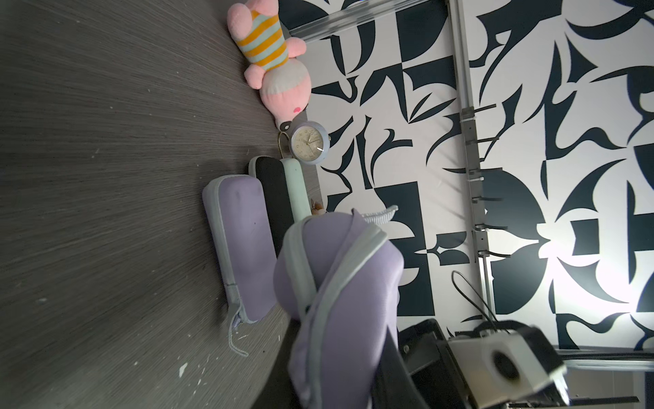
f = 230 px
- Report the depth value at point [114, 360]. (Unit: millimetres) A rough figure will do.
- Roughly 177 millimeters.
- Is point [113, 134] less than 80 millimeters out from the lens?
- Nope
- Can you tell how far point [496, 207] is from the camera? (Unit: millimetres) A rough figure will do.
- Approximately 654 millimeters.
- What's nearer the camera in this picture, point [123, 279] or point [572, 21]?
- point [123, 279]
- distance camera point [238, 172]
(Unit: millimetres) A rough figure will do.
- Roughly 349 millimeters from the viewpoint.
